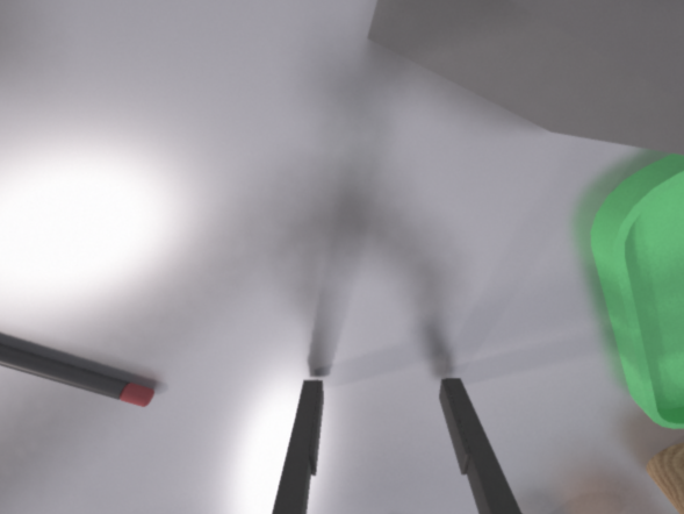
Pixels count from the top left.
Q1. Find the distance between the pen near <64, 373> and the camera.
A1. The distance between the lens and the pen near <64, 373> is 0.128 m.

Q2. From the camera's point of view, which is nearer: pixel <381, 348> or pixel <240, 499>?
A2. Between pixel <381, 348> and pixel <240, 499>, the lens is nearest to pixel <381, 348>.

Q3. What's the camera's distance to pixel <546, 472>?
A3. From the lens, pixel <546, 472> is about 0.162 m away.

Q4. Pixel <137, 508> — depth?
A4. In this image, the depth of pixel <137, 508> is roughly 0.184 m.

